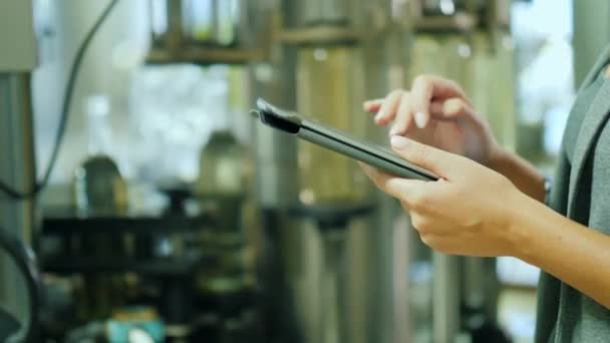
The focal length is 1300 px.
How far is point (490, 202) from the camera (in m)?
1.134
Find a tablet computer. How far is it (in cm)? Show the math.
Location: (339, 141)
Edge pixels: (253, 111), (435, 180)
Size in pixels = √((435 - 253)² + (180 - 111)²) = 195 px
Real size ≈ 17.5 cm
Depth = focal length × real size / size in pixels = 1300 × 17.5 / 195 = 116.7 cm
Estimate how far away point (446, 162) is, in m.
1.158
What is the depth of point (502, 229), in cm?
113.5
